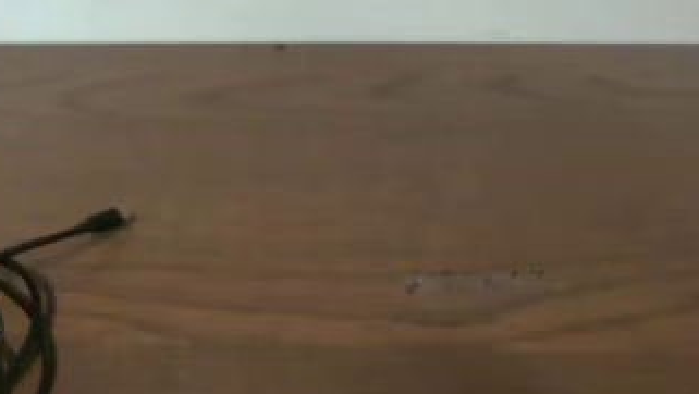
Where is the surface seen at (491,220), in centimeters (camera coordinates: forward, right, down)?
(39.5, 7.9, 1.3)

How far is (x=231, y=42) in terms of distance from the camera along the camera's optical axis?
1.968 ft

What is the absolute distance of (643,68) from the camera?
0.548 metres

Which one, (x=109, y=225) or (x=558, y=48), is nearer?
(x=109, y=225)

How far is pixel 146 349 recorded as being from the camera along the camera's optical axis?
324 mm

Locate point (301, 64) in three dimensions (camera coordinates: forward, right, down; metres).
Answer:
(0.564, -0.038, -0.107)

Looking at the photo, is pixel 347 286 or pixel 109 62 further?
pixel 109 62

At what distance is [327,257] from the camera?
0.374 m

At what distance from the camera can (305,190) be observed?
0.422 meters

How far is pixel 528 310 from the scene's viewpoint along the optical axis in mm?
339

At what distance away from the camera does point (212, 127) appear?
1.592 ft

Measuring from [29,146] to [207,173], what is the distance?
132 mm

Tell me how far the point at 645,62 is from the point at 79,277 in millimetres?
445

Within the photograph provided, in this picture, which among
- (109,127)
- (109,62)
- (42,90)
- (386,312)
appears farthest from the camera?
(109,62)

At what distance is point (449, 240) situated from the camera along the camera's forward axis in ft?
1.258

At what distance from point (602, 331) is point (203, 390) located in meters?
0.180

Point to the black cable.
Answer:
(48, 242)

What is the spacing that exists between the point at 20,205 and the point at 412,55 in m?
0.317
